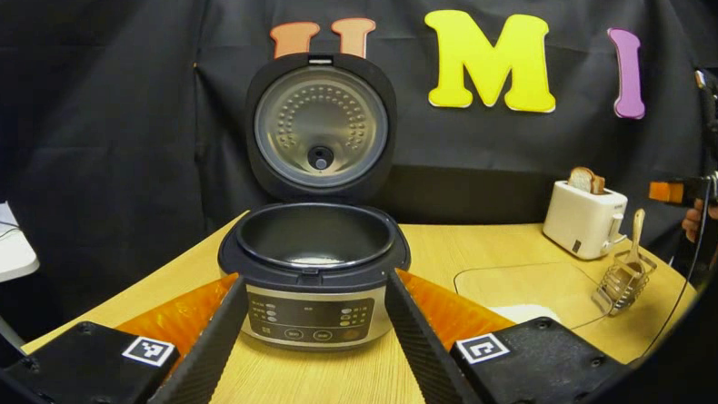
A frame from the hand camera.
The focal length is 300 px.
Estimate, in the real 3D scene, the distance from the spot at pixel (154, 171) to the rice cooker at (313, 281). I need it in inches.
29.4

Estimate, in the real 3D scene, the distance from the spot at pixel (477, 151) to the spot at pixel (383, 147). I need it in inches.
14.4

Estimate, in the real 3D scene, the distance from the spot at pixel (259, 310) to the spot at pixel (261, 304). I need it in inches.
0.4

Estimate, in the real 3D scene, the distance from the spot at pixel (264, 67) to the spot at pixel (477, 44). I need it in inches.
21.2

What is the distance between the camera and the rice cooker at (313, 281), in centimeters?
24.2

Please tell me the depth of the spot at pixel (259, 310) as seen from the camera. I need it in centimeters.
24.8

